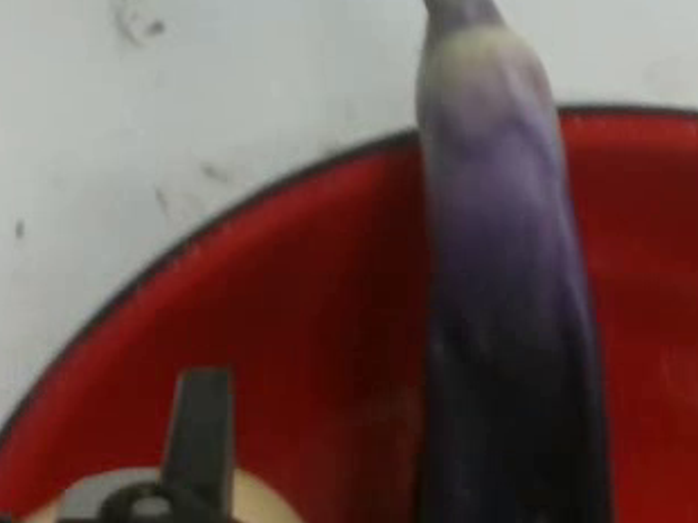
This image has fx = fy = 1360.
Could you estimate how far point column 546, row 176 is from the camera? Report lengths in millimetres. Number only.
242

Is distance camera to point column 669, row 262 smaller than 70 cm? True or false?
true

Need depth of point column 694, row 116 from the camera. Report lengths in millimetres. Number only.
273

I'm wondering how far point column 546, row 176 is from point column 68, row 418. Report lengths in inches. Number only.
4.3

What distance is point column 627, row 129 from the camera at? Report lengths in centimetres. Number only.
27.3

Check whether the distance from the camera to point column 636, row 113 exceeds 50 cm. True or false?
false

